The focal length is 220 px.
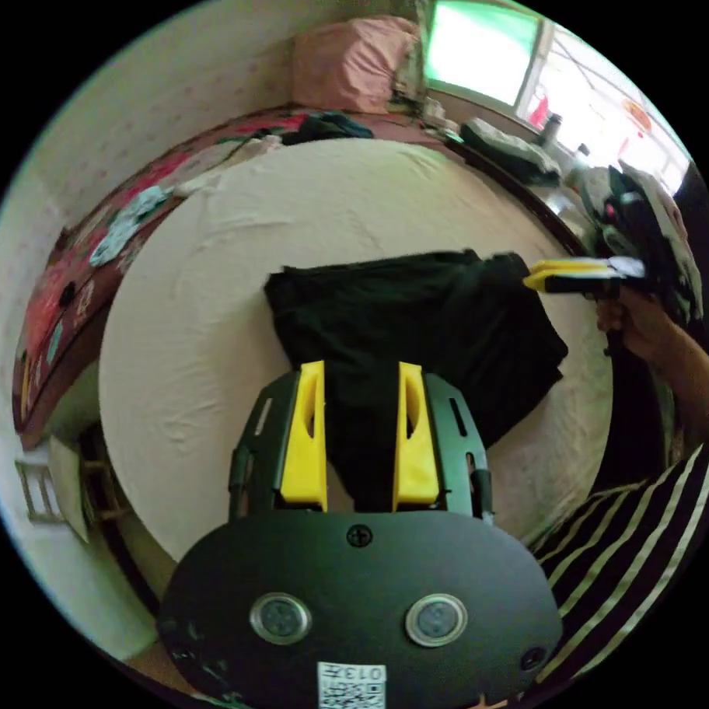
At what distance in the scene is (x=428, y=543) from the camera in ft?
0.130

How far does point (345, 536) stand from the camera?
0.141 feet

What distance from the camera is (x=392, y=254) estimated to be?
32.3 centimetres

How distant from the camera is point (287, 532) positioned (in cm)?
4.3

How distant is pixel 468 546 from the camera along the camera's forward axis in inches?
1.47

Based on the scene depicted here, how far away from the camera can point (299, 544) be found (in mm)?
41

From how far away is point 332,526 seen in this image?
0.148ft

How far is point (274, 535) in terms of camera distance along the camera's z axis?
0.140ft
